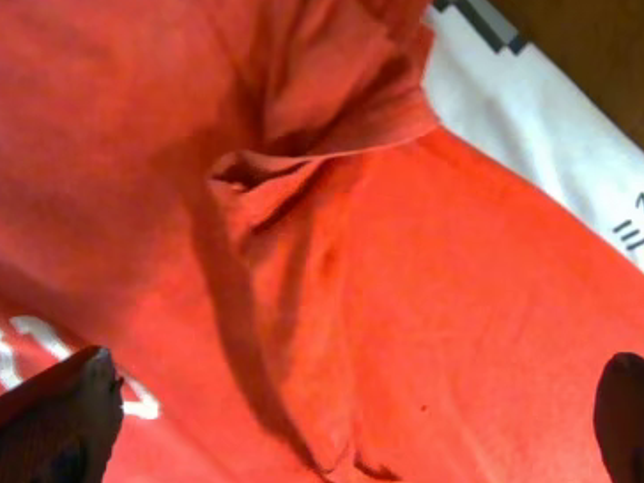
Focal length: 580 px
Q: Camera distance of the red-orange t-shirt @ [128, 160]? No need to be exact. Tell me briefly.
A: Estimated at 19cm.
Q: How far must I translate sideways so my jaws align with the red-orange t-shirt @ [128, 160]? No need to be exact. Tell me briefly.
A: 7cm left or so.
